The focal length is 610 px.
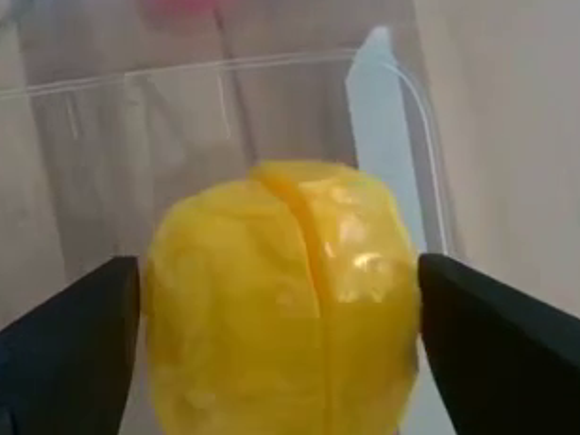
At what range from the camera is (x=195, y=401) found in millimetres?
101

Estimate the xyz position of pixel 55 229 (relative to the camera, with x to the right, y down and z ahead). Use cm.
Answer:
(-5.2, 0.3, 13.2)

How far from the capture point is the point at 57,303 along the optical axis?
0.081m

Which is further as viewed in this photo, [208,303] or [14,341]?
[208,303]

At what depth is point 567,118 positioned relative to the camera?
143 millimetres

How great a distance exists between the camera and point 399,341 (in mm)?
104

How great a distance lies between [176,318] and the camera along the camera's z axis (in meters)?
0.100

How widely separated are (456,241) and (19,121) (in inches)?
3.98

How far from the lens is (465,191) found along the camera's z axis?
0.141 metres

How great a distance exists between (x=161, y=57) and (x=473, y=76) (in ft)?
0.229

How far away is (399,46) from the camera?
0.138 m

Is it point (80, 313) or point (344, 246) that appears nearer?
point (80, 313)

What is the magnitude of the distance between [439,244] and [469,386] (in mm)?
53

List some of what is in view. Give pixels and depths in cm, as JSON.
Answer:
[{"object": "yellow fruit", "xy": [282, 330], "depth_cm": 9.7}]

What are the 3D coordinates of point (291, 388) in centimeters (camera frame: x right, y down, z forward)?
(0.0, 2.7, 9.9)

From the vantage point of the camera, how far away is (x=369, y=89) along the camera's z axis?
0.138m

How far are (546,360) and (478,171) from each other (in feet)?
0.239

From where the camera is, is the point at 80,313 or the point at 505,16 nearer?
the point at 80,313
